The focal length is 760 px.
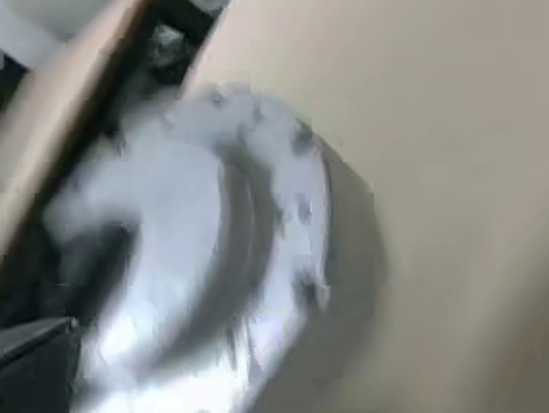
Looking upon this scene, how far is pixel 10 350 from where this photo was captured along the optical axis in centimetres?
8.2

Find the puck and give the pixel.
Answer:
(185, 282)

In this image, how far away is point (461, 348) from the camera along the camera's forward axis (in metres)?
0.212

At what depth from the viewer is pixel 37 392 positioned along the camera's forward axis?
0.279ft

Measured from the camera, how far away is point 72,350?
101 millimetres
